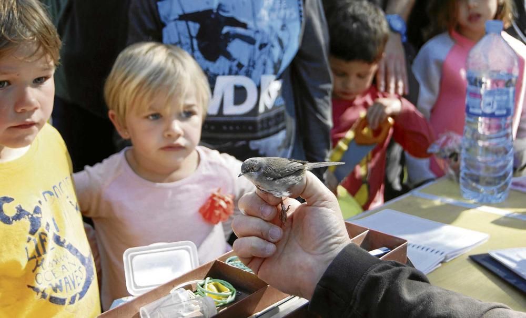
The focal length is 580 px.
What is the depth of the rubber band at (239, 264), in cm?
62.7
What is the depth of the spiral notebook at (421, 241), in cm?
81.3
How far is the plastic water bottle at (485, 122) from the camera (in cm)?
103.6
